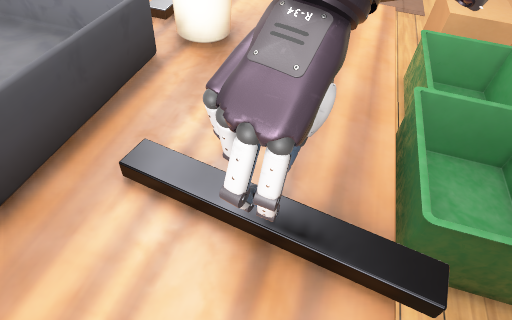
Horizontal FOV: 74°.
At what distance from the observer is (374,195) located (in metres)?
0.30

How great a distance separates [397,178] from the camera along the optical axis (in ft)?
4.55

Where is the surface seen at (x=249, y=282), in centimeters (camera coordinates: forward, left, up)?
(23.5, 0.4, -8.5)

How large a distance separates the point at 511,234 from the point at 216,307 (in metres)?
1.52

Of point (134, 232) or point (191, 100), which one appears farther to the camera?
point (191, 100)

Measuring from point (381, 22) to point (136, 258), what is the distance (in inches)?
20.26

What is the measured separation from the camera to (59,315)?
0.693ft

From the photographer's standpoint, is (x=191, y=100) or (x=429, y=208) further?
(x=429, y=208)

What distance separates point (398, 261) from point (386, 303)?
0.03 m

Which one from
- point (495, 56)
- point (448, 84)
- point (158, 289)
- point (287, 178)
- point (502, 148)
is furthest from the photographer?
point (448, 84)

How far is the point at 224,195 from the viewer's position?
19.8 centimetres

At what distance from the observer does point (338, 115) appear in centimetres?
37.2

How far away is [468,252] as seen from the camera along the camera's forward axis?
1.02 meters

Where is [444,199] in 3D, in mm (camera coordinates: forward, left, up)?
(1427, -792, -166)

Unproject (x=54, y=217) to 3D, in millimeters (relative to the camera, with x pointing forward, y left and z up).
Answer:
(259, 153, -44)

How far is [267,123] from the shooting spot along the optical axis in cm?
17.1

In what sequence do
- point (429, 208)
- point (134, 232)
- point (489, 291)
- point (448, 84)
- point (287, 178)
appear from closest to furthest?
point (134, 232)
point (287, 178)
point (429, 208)
point (489, 291)
point (448, 84)

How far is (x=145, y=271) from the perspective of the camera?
0.23m

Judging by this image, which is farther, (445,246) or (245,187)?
(445,246)

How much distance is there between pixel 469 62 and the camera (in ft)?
6.34

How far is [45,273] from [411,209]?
43.96 inches

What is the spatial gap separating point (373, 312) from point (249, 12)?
18.45 inches
